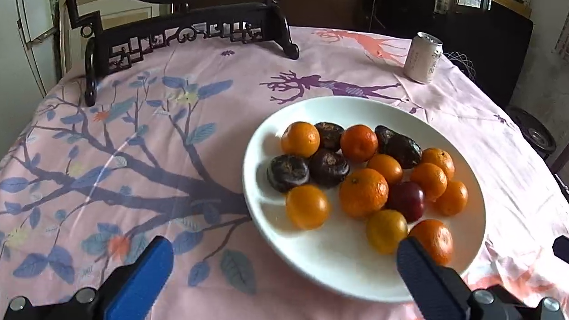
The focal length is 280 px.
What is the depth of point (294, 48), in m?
0.493
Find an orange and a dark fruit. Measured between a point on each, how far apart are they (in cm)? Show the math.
Orange: pixel (365, 190), depth ≈ 22.7 cm
Dark fruit: pixel (287, 172), depth ≈ 25.2 cm
Offset across the image ≈ 6.7 cm
Depth offset = 25.2 − 22.7 = 2.5 cm
Distance = √(offset across the image² + depth offset²) = √(6.7² + 2.5²) = 7.2 cm
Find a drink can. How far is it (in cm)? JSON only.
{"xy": [425, 49], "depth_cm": 43.7}
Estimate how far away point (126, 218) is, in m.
0.232
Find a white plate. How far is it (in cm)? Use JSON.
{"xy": [335, 254], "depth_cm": 22.0}
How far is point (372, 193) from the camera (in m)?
0.226
